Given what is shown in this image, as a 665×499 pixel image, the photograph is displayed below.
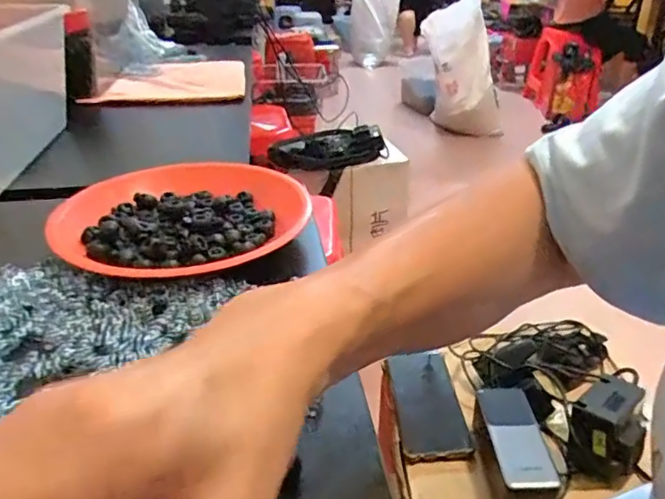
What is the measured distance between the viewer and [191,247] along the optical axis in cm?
42.0

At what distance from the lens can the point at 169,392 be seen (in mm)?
154

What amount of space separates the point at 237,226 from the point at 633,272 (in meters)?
0.284

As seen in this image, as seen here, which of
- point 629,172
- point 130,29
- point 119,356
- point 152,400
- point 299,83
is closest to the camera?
point 152,400

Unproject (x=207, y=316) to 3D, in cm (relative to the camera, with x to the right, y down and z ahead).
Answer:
(-7.8, 4.1, 36.0)

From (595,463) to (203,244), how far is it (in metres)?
0.425

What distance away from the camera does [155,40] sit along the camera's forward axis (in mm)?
1168

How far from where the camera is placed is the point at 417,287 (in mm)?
253

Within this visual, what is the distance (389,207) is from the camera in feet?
4.897

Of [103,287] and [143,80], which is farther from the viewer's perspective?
[143,80]

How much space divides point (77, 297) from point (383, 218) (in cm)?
115.8

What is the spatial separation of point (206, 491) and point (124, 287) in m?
0.259

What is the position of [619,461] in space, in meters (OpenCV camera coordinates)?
(0.277, 0.205, 0.541)

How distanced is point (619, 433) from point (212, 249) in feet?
1.410

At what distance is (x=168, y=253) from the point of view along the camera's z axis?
0.409 meters

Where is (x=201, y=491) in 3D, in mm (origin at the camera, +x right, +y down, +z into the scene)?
(-34, 64, 155)

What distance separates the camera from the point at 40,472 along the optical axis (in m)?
0.130

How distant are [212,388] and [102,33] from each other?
1.083 m

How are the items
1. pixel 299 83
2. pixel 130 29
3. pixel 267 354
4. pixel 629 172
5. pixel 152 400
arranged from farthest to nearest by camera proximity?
pixel 299 83
pixel 130 29
pixel 629 172
pixel 267 354
pixel 152 400

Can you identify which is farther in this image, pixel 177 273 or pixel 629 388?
pixel 629 388

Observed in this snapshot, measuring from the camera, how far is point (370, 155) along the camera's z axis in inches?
56.44

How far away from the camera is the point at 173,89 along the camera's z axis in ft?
3.100

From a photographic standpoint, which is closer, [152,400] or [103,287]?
[152,400]
